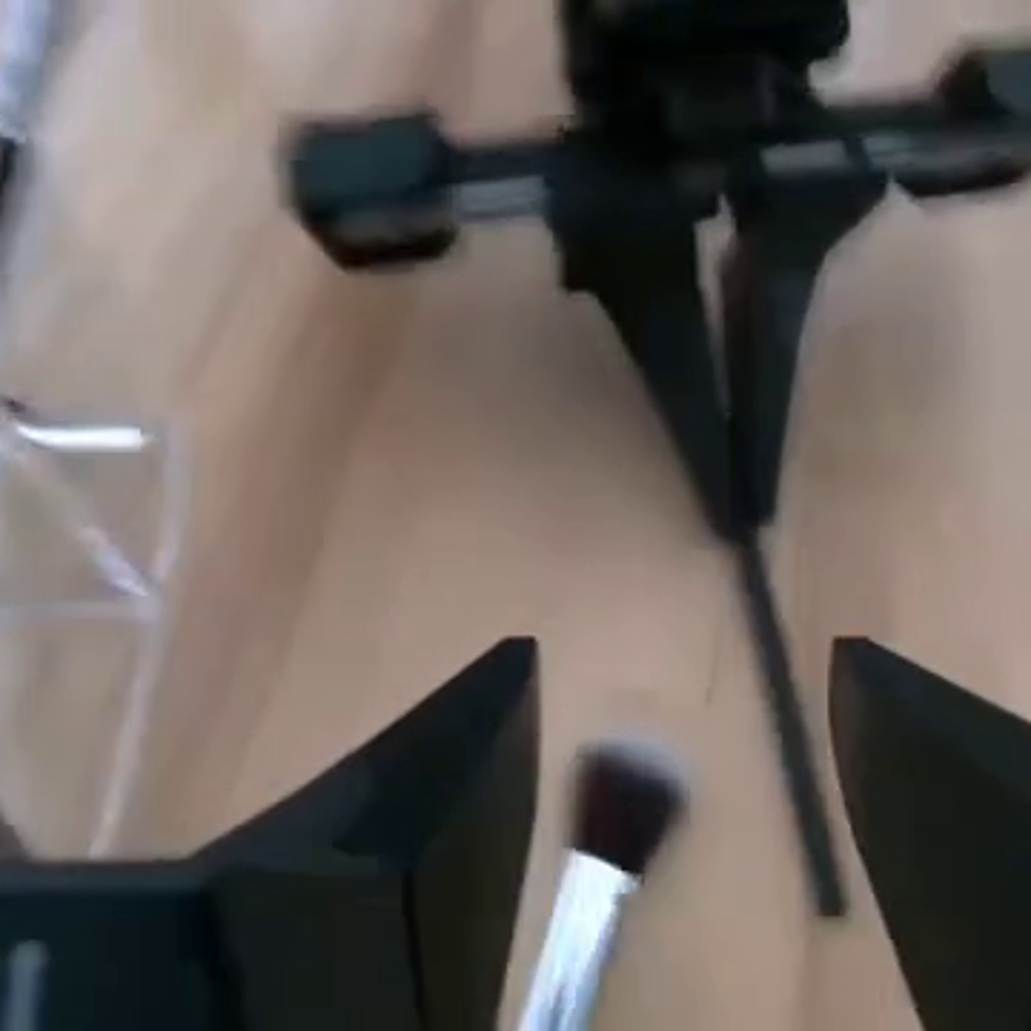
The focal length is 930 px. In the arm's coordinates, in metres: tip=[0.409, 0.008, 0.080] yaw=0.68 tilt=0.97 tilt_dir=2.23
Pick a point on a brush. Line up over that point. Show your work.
Brush: pixel (628, 777)
Spot straight below the gripper: (647, 867)
Gap right in the picture ≈ -0.004 m
Gap up in the picture ≈ 0.016 m
Picture right, in the arm's axes = (cos(yaw), sin(yaw)) = (cos(0.68), sin(0.68)) = (0.778, 0.629)
Picture up, in the arm's axes = (-sin(yaw), cos(yaw)) = (-0.629, 0.778)
Move = gap right × picture right + gap up × picture up = -0.004 × (0.778, 0.629) + 0.016 × (-0.629, 0.778) = (-0.013, 0.010) m
Goal = tip + move = (0.409, 0.008) + (-0.013, 0.010) = (0.396, 0.018) m
Length of the move = √((-0.013)² + 0.010²) = 0.016 m
Already lined up (within 0.02 m)? 0.016 < 0.02, so yes
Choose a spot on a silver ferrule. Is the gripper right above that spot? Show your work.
Silver ferrule: pixel (594, 886)
Spot straight below the gripper: (647, 867)
Gap right in the picture ≈ -0.010 m
Gap up in the picture ≈ -0.004 m
Picture right, in the arm's axes = (cos(yaw), sin(yaw)) = (cos(0.68), sin(0.68)) = (0.778, 0.629)
Picture up, in the arm's axes = (-sin(yaw), cos(yaw)) = (-0.629, 0.778)
Move = gap right × picture right + gap up × picture up = -0.010 × (0.778, 0.629) + (-0.004) × (-0.629, 0.778) = (-0.005, -0.009) m
Goal = tip + move = (0.409, 0.008) + (-0.005, -0.009) = (0.404, -0.001) m
Length of the move = √((-0.005)² + (-0.009)²) = 0.010 m
Lined up (within 0.02 m)? 0.010 < 0.02, so yes
